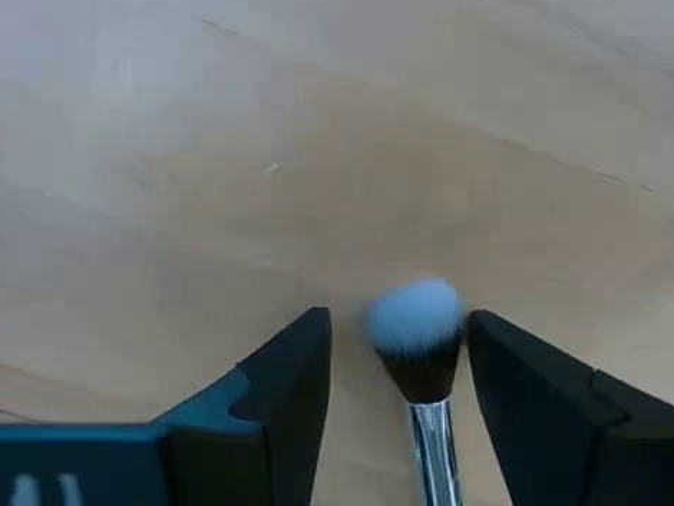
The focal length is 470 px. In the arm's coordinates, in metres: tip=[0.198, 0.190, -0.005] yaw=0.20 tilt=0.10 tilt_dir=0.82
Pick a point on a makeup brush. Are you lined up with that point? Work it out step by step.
Makeup brush: at (415, 320)
Spot straight below the gripper: (408, 332)
Error right in the picture ≈ 0.001 m
Error up in the picture ≈ 0.004 m
Picture right, in the arm's axes = (cos(yaw), sin(yaw)) = (cos(0.20), sin(0.20)) = (0.980, 0.199)
Picture up, in the arm's axes = (-sin(yaw), cos(yaw)) = (-0.199, 0.980)
Move = error right × picture right + error up × picture up = 0.001 × (0.980, 0.199) + 0.004 × (-0.199, 0.980) = (0.000, 0.004) m
Goal = tip + move = (0.198, 0.190) + (0.000, 0.004) = (0.198, 0.194) m
Length of the move = √(0.000² + 0.004²) = 0.004 m
Lined up (within 0.02 m)? 0.004 < 0.02, so yes
